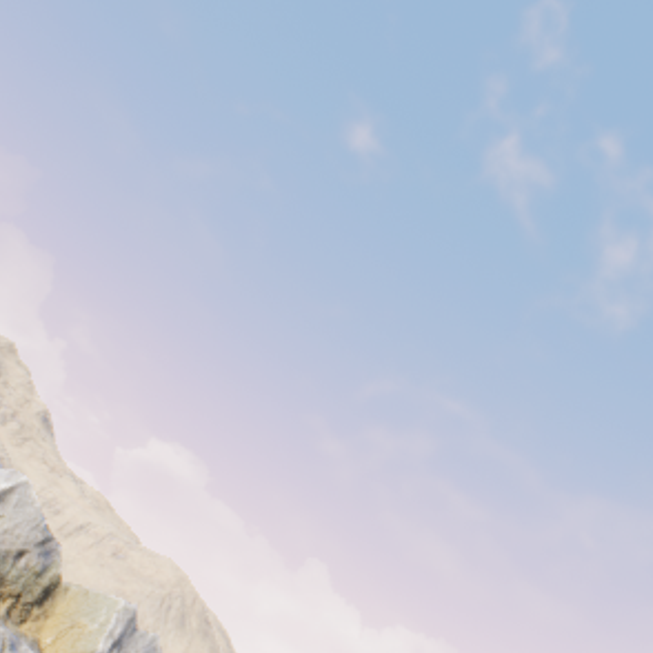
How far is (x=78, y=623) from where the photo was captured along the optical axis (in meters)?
28.4

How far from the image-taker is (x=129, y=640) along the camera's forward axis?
2875cm

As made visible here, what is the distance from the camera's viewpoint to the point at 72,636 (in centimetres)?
2810

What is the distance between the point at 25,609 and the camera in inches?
1115
